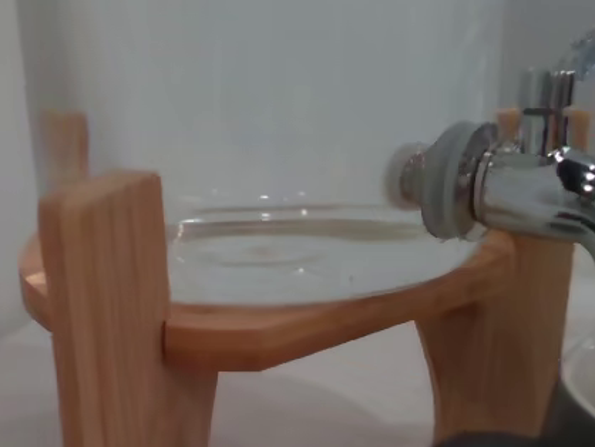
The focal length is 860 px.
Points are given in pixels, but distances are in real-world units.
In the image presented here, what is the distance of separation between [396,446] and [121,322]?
0.603 feet

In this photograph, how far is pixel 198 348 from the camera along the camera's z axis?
218mm

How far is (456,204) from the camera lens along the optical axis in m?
0.233

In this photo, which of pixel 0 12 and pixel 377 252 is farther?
pixel 0 12

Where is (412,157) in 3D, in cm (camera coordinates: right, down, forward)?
(3.1, -1.8, 23.8)

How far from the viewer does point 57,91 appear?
242mm

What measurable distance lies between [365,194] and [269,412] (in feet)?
0.552

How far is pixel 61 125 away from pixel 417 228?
0.345ft

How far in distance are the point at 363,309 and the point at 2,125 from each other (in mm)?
285

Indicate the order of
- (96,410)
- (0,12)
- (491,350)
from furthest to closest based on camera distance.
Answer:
(0,12), (491,350), (96,410)

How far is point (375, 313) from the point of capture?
0.238 metres

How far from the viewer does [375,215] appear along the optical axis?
25.1 cm

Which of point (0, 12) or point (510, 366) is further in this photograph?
point (0, 12)

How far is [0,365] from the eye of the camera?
0.425m

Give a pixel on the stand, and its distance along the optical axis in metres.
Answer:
[127, 358], 0.209 metres

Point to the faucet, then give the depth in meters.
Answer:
[561,194], 0.223 meters

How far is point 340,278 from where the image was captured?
24.2 cm

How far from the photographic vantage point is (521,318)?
0.305 meters

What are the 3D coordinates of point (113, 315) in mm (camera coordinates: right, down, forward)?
(-44, 22, 202)
